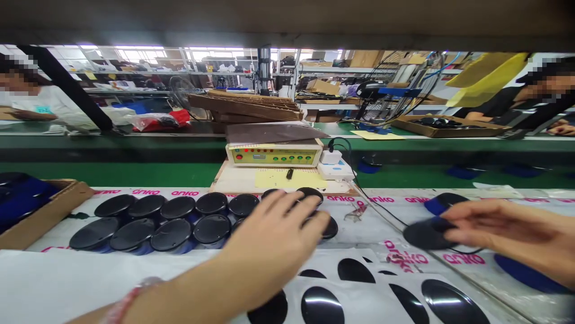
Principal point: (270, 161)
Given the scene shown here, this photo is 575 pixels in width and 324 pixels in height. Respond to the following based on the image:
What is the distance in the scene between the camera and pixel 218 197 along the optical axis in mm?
285

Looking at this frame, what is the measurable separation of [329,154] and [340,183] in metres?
0.105

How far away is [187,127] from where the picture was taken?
2.731 feet

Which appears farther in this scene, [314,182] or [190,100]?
[190,100]

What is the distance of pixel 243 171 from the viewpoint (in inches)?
16.43

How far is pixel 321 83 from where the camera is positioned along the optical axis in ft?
5.597

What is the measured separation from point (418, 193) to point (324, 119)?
2480 mm

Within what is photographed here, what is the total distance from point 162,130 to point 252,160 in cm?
65.9

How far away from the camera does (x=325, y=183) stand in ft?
1.220

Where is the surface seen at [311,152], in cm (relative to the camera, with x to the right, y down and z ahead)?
(11.3, -3.3, 38.6)

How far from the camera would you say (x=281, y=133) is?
433 millimetres

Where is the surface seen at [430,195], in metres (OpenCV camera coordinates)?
(0.418, 0.117, 0.364)

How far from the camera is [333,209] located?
1.035ft

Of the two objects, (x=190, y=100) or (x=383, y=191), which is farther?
(x=190, y=100)

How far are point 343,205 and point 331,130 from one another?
157.4 centimetres

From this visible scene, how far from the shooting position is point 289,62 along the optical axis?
1.497 meters

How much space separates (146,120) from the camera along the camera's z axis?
696 millimetres

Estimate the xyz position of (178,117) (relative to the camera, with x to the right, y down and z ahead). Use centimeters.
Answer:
(-53.7, -33.7, 82.1)

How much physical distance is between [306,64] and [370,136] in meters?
1.396

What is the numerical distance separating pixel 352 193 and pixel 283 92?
6.191 feet
